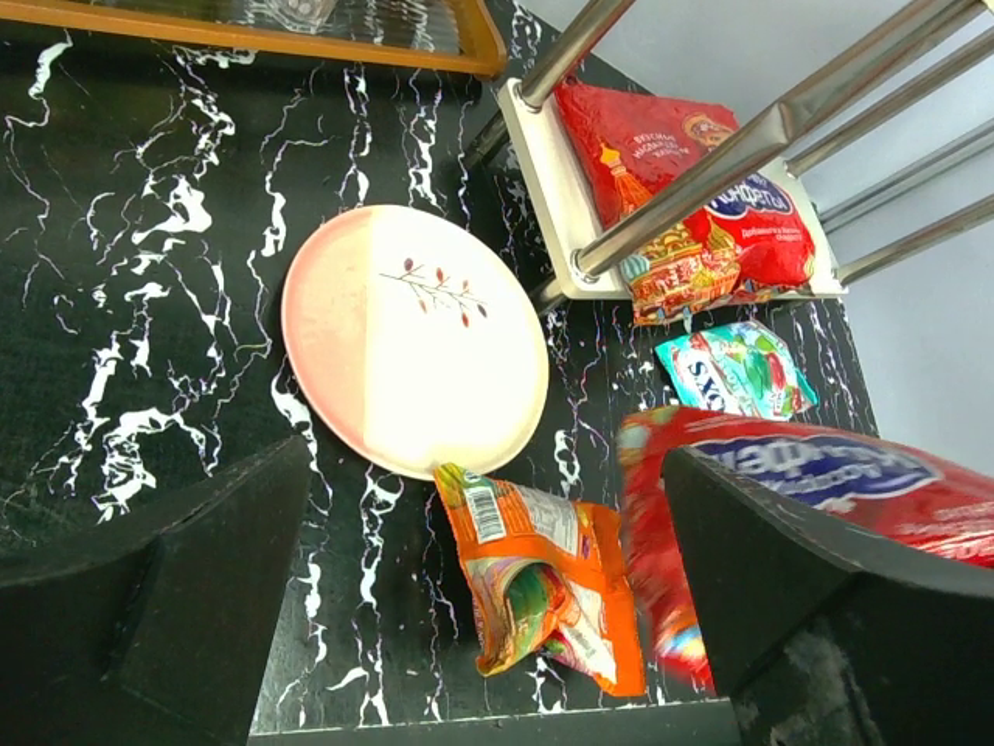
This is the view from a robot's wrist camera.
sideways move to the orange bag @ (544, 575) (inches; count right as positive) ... 1.1
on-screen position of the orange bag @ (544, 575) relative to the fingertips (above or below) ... below
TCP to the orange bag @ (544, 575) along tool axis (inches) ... 2.3
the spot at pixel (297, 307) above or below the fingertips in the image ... above
